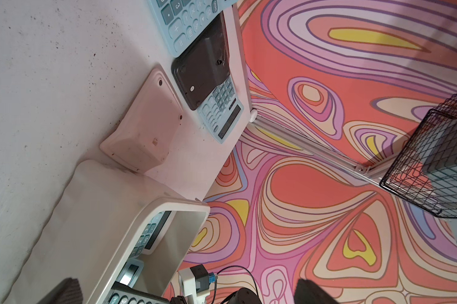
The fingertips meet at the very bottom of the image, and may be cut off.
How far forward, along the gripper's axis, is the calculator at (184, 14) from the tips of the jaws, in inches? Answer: About 11.2 in, forward only.
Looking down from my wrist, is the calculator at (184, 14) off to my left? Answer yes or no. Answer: Yes
